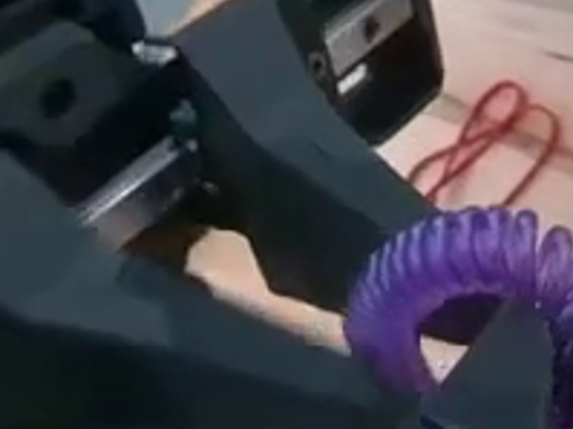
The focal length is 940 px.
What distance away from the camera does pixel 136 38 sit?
0.610 feet

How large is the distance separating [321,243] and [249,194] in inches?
0.77

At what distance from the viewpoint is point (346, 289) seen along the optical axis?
0.16 m

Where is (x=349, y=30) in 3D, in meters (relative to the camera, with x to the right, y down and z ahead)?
(0.014, -0.040, 0.202)

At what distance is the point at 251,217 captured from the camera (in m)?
0.18

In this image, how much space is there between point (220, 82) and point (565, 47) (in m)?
0.27

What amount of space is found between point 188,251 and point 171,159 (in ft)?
0.07

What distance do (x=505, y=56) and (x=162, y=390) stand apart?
327 mm

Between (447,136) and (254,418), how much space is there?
1.024 feet

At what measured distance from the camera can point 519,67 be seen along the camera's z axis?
41.0 centimetres

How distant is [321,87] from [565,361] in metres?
0.10

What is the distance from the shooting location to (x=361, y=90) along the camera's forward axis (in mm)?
219

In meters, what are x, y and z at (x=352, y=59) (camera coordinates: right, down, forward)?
(0.015, -0.035, 0.208)

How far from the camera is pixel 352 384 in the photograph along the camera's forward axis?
120mm

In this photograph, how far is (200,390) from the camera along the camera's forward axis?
5.08 inches

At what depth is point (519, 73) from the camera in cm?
40.8

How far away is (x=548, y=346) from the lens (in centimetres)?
8.8

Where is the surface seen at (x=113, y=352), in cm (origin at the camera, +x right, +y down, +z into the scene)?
(-2.2, 1.8, 13.1)
